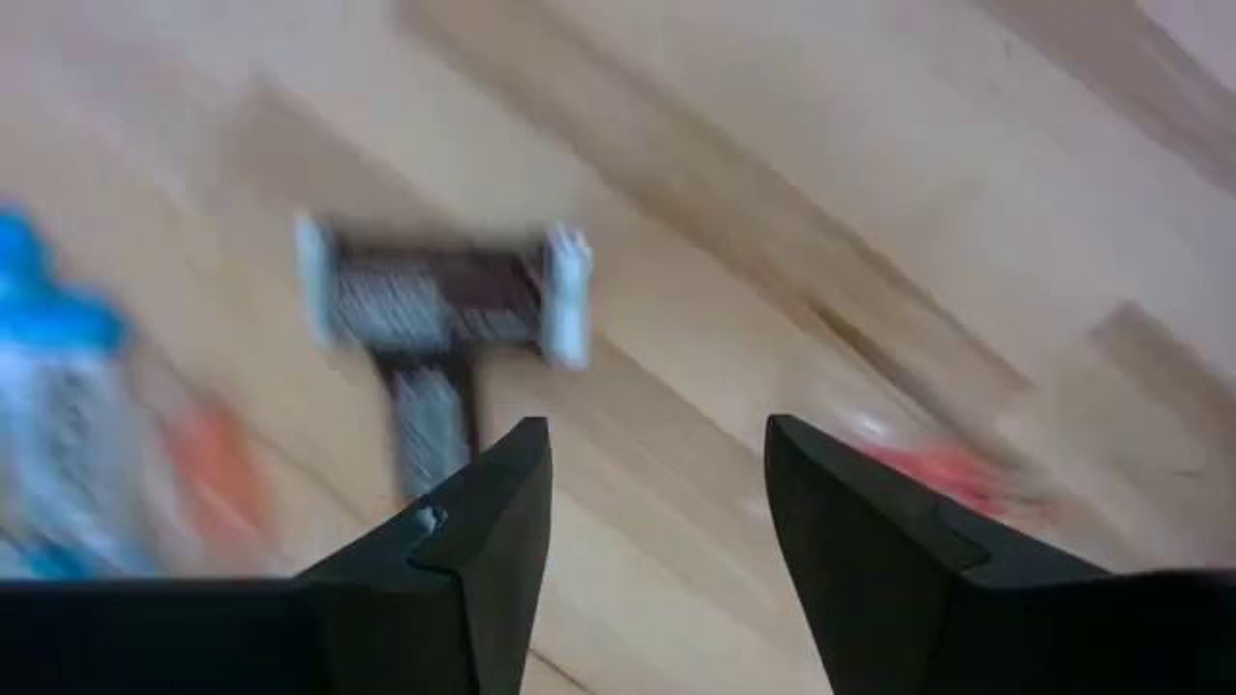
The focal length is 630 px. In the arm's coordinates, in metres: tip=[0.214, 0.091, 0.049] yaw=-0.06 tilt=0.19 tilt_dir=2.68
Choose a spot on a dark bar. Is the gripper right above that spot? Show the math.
Dark bar: at (443, 296)
Where the gripper would land: (695, 352)
Error right in the picture ≈ -0.062 m
Error up in the picture ≈ 0.015 m
Picture right, in the arm's axes = (cos(yaw), sin(yaw)) = (cos(-0.06), sin(-0.06)) = (0.998, -0.060)
Picture up, in the arm's axes = (-sin(yaw), cos(yaw)) = (0.060, 0.998)
Move = error right × picture right + error up × picture up = -0.062 × (0.998, -0.060) + 0.015 × (0.060, 0.998) = (-0.061, 0.019) m
New position = tip + move = (0.214, 0.091) + (-0.061, 0.019) = (0.153, 0.110) m
Distance to move = √((-0.061)² + 0.019²) = 0.064 m
Lined up (within 0.02 m)? 0.064 ≥ 0.02, so no
